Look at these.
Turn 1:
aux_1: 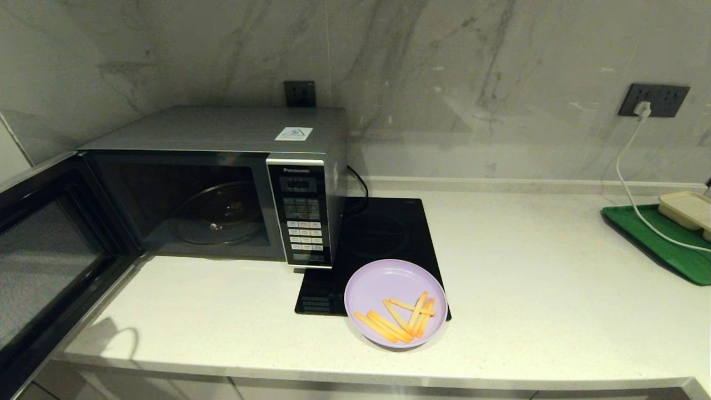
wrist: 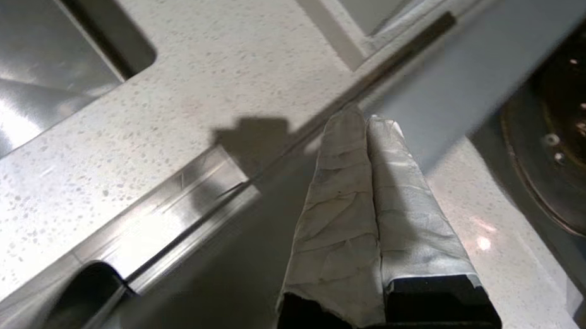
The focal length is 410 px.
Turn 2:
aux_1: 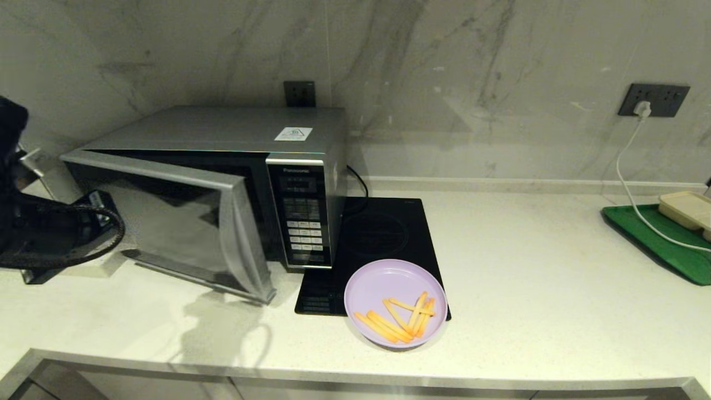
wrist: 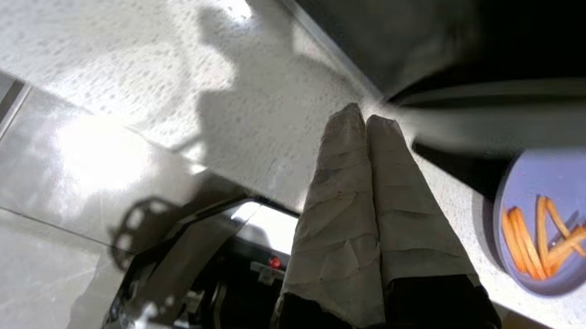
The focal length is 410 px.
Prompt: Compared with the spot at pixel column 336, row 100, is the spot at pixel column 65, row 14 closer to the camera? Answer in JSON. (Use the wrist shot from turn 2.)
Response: {"result": true}

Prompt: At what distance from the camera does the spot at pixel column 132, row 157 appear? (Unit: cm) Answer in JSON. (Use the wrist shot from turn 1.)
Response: {"result_cm": 40.7}

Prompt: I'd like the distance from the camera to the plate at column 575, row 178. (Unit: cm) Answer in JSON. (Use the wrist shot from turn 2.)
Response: {"result_cm": 47.1}

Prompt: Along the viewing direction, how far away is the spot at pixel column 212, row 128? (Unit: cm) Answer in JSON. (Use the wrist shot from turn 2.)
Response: {"result_cm": 33.6}

